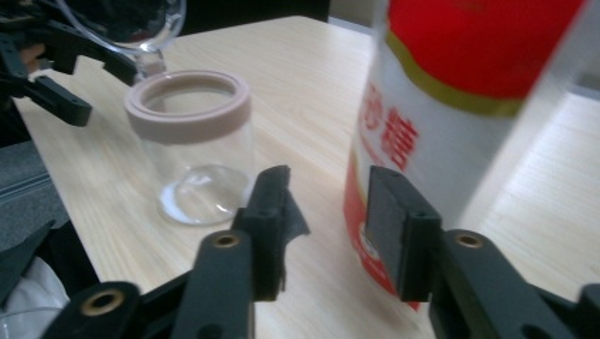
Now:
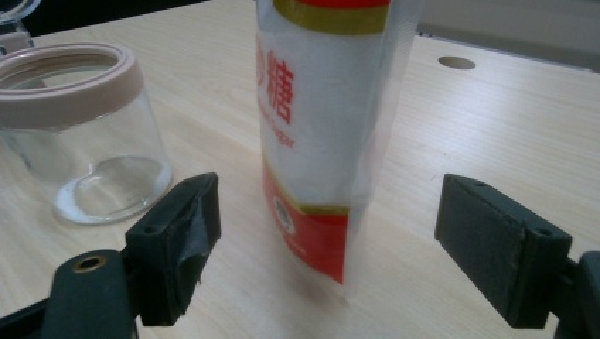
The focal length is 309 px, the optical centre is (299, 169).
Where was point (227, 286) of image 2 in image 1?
[309, 296]
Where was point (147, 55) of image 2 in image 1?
[225, 70]
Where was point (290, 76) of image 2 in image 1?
[414, 134]
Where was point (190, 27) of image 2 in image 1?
[262, 45]
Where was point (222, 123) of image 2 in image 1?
[297, 142]
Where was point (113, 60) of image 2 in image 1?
[231, 88]
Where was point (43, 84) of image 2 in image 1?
[171, 103]
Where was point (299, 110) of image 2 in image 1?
[416, 162]
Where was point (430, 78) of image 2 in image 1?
hidden
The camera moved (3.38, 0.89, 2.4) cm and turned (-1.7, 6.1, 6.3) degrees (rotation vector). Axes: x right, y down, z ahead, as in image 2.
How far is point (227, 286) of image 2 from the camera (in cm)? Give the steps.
In image 1: (309, 296)
Lens distortion: small
With the camera's turn undone = (309, 296) rotated by (1.7, -6.1, -6.3) degrees = (289, 285)
Parallax in x = 289 - 227 = 62 px
Pixels from centre = 289 - 299 = -10 px
Depth = (focal length * move right - pixels from centre * move ahead) / parallax = (309 * 3.38 - (-10) * 2.4) / 62 = (1044.42 - (-24)) / 62 = 1068.42 / 62 = 17.2 cm
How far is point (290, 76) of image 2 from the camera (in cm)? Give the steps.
In image 1: (414, 134)
Lens distortion: small
With the camera's turn undone = (414, 134) rotated by (1.7, -6.1, -6.3) degrees = (373, 116)
Parallax in x = 373 - 290 = 83 px
Pixels from centre = 373 - 299 = 74 px
Depth = (focal length * move right - pixels from centre * move ahead) / parallax = (309 * 3.38 - 74 * 2.4) / 83 = (1044.42 - 177.6) / 83 = 866.82 / 83 = 10.4 cm
